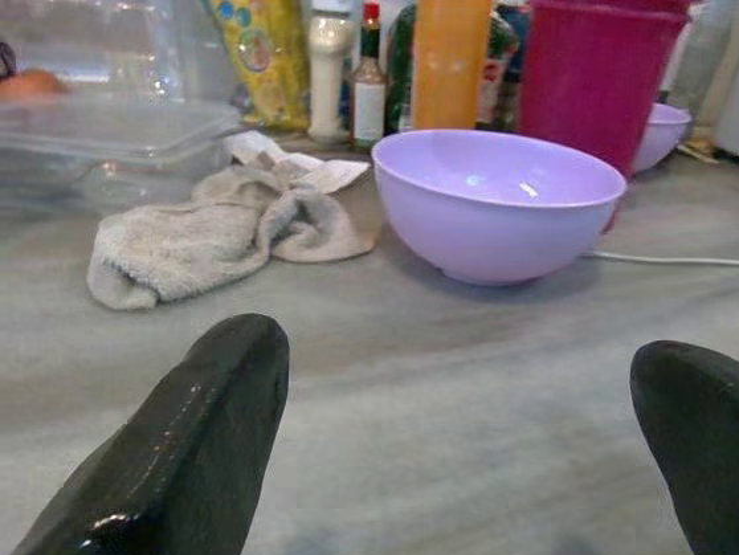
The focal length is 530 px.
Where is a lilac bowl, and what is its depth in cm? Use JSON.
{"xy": [498, 208], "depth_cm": 24.4}
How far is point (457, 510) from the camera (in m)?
0.17
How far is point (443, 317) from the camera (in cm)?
27.2
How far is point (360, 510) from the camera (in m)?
0.17
